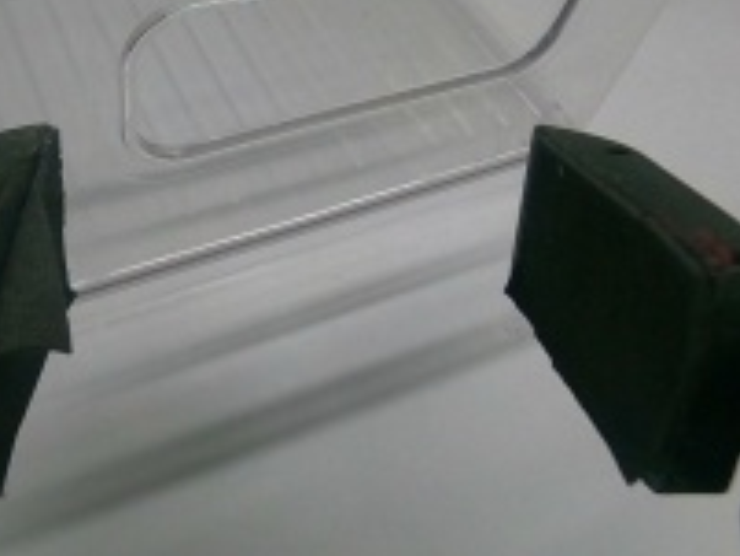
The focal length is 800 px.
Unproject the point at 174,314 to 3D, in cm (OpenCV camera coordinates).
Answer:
(-4.0, 0.7, 15.9)

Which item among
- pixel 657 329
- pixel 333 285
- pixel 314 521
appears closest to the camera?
pixel 657 329

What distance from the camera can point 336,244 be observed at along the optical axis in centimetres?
17.8

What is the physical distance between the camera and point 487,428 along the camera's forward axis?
0.535ft

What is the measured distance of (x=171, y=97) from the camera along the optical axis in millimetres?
188

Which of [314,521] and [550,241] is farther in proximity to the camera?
[314,521]

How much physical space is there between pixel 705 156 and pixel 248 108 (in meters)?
0.119

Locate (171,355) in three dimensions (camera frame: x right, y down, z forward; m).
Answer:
(-0.039, 0.015, 0.155)

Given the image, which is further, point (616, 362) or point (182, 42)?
point (182, 42)

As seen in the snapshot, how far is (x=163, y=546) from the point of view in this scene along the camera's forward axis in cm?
13.6

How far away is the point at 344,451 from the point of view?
0.503ft

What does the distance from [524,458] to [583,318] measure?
2.62 inches

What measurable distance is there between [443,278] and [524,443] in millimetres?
39

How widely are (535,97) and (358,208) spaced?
0.046m

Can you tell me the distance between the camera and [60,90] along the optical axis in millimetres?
104

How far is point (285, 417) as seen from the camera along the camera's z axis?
154 millimetres

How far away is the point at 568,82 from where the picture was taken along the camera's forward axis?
18.0 cm

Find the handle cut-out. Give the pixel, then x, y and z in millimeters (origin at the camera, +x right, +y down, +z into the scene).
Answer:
[358,46], at (-3, -62, 213)
